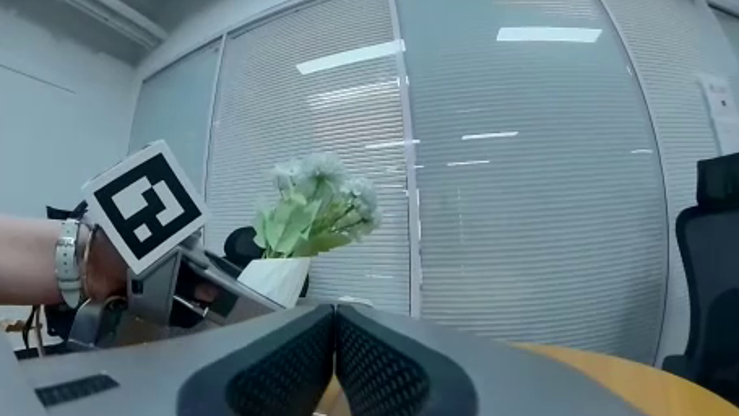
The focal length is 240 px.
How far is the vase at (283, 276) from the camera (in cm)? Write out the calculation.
True span ≈ 5.2 cm
Endpoints: (253, 261), (303, 286)
Span in pixels = √((303 - 253)² + (286 - 261)²) = 56 px
Distance = focal length × true span / span in pixels = 240 × 5.2 / 56 = 22.3 cm
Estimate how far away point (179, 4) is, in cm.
182.4
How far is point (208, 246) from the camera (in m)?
1.246
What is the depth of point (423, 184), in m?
0.913
